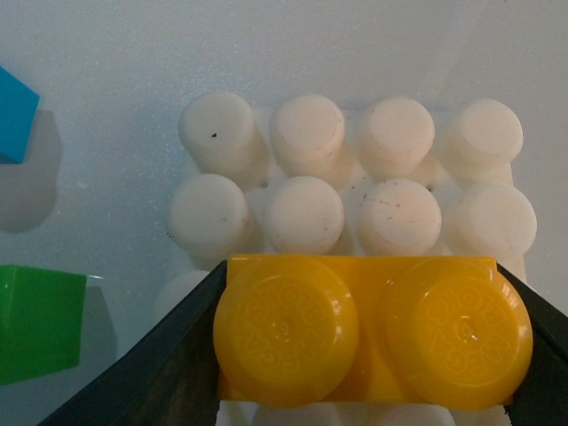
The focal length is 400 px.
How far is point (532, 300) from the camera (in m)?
0.084
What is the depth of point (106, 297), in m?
0.144
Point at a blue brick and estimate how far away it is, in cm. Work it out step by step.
Pixel: (15, 115)
Opposite edges: (20, 80), (20, 162)
Span in the image = 162 - 80 = 82 px
Real span: about 3.2 cm
Depth = focal length * real span / span in the image = 400 * 3.2 / 82 = 15.6 cm
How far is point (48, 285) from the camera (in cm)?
12.0
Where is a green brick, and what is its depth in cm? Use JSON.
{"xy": [37, 320], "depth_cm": 11.4}
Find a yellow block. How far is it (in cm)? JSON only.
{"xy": [372, 331], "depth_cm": 8.0}
